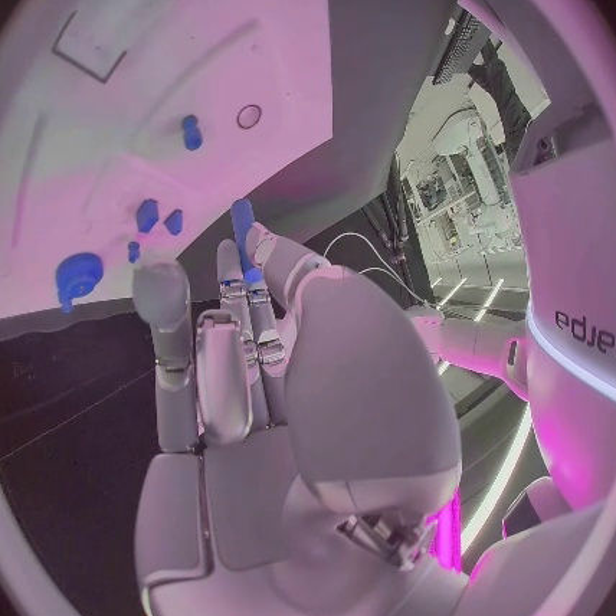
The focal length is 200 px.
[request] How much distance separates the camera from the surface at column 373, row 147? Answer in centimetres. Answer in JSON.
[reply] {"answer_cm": 29.5}
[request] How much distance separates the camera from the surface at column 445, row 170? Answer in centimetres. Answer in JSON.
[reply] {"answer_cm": 242.2}
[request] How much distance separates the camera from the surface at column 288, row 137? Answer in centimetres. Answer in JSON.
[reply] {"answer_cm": 18.5}
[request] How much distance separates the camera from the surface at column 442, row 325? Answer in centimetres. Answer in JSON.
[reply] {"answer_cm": 39.5}
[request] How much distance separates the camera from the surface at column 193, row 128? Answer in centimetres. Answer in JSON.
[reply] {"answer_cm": 10.1}
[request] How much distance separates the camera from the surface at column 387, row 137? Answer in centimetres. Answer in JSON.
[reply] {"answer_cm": 28.2}
